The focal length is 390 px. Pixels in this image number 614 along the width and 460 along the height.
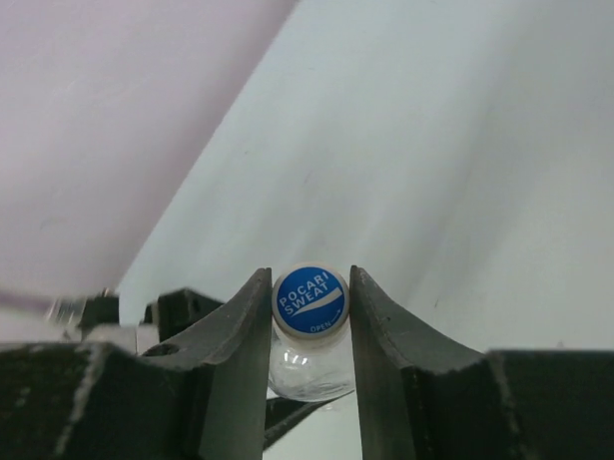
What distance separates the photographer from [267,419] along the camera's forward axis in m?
0.22

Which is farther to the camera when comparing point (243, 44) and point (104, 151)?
point (243, 44)

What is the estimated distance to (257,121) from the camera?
637mm

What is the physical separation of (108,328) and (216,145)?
55.3 cm

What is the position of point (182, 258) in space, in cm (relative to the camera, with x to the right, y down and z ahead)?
(-18.8, 4.4, 59.2)

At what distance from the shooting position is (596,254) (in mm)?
320

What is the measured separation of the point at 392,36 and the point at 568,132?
0.29 m

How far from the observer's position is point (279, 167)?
0.57 metres

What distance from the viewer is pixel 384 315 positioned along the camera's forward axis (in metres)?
0.10

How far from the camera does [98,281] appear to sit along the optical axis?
2.218 ft

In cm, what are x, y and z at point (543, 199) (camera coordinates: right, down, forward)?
(22.3, -2.9, 36.0)

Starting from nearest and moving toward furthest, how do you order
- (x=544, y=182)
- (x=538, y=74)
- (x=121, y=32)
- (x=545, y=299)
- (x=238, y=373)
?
(x=238, y=373)
(x=545, y=299)
(x=544, y=182)
(x=538, y=74)
(x=121, y=32)

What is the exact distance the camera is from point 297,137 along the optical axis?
1.877 feet

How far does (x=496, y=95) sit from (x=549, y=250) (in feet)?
0.63

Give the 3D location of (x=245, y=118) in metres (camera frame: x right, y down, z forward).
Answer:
(-0.104, -0.187, 0.658)

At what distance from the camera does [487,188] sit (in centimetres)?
39.3

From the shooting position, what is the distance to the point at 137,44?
0.60 meters

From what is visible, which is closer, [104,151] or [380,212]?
[380,212]

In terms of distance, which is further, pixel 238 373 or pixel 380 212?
pixel 380 212

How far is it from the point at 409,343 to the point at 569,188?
35.8 centimetres

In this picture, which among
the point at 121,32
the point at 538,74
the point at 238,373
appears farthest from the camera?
the point at 121,32

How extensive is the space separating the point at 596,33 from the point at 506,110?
117 millimetres

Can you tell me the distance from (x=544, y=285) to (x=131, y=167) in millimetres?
613
